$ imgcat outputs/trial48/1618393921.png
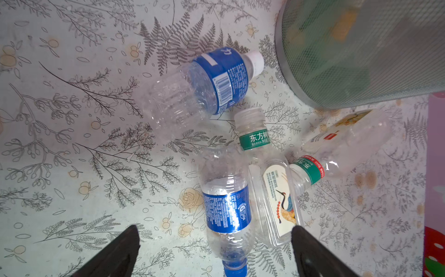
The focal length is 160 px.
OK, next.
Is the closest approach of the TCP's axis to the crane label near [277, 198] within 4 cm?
no

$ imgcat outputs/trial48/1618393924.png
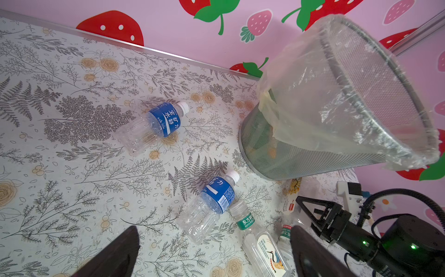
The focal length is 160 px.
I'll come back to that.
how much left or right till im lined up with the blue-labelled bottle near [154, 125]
My estimate is 12.1 cm left.

